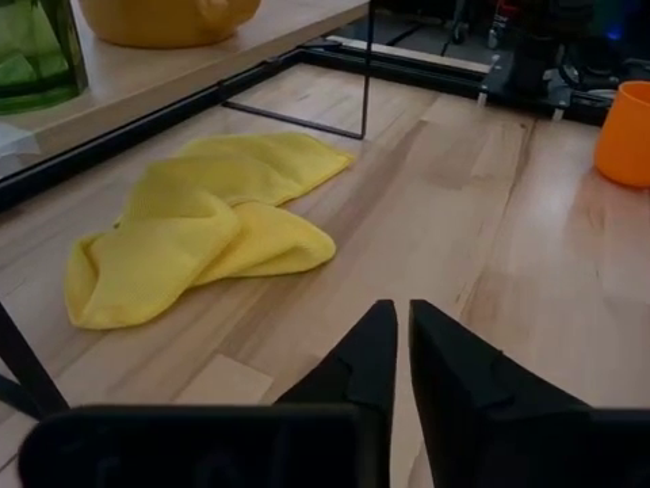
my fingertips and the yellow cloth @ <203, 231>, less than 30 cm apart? yes
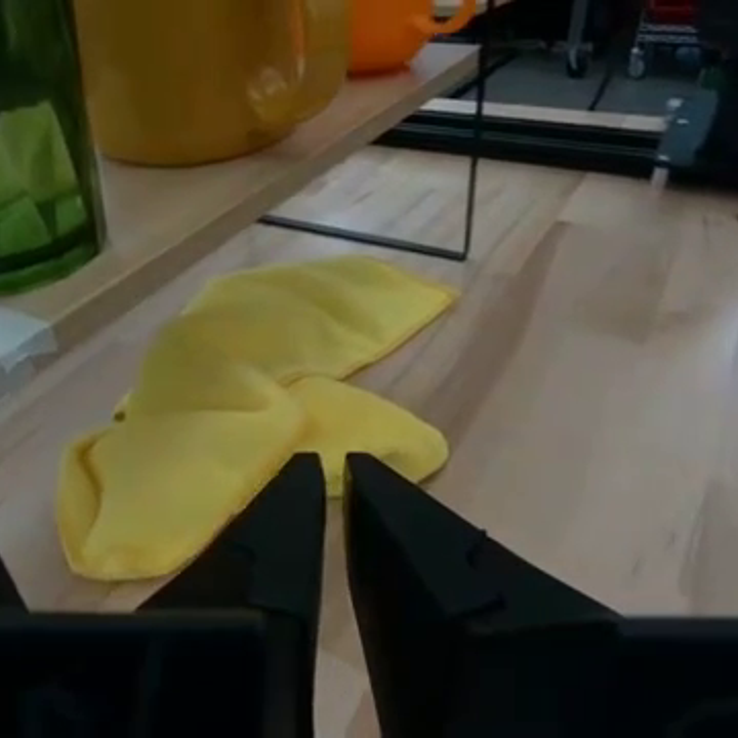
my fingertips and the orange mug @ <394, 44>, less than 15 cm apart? no
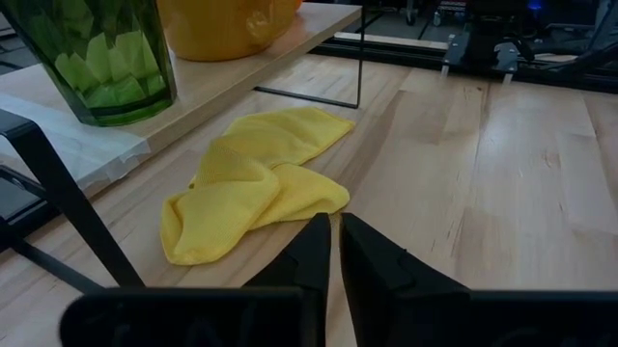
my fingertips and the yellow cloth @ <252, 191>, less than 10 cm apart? no
